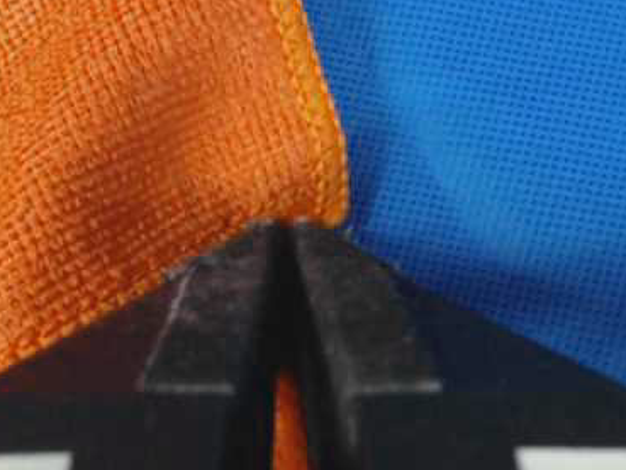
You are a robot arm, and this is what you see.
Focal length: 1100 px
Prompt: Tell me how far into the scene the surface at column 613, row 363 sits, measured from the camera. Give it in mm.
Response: 155mm

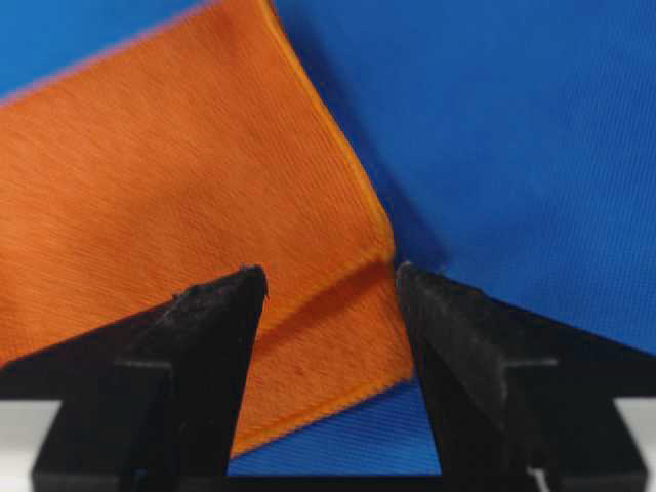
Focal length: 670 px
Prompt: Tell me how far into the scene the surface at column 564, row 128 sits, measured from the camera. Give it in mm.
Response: 220mm

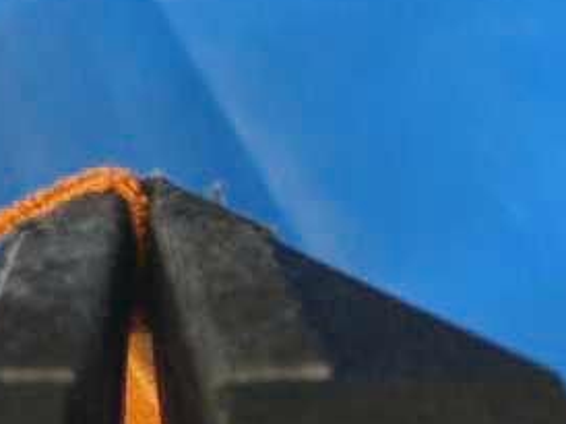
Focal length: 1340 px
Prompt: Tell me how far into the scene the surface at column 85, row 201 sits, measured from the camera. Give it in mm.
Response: 146mm

